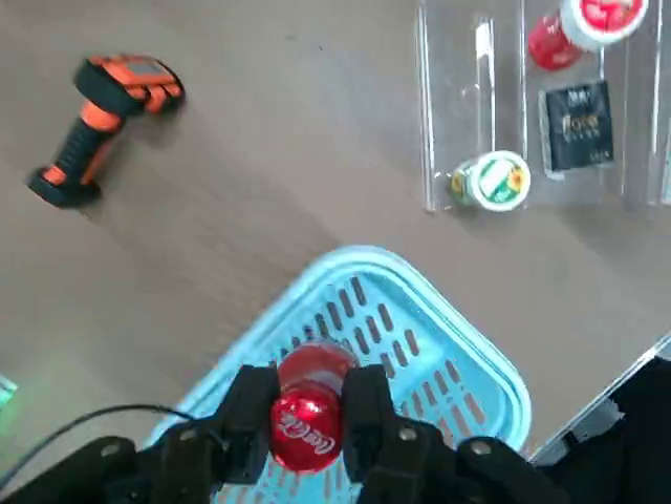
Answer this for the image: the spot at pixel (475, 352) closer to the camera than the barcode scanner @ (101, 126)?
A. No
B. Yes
B
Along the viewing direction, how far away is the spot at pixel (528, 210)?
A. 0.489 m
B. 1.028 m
A
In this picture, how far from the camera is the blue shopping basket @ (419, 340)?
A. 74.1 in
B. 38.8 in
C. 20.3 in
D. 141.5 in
C
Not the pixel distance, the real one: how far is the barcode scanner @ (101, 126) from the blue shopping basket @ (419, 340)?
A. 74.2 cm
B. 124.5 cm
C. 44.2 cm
C
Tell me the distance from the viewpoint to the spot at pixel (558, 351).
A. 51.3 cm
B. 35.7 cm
A
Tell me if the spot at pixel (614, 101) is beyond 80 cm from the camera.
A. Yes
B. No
B
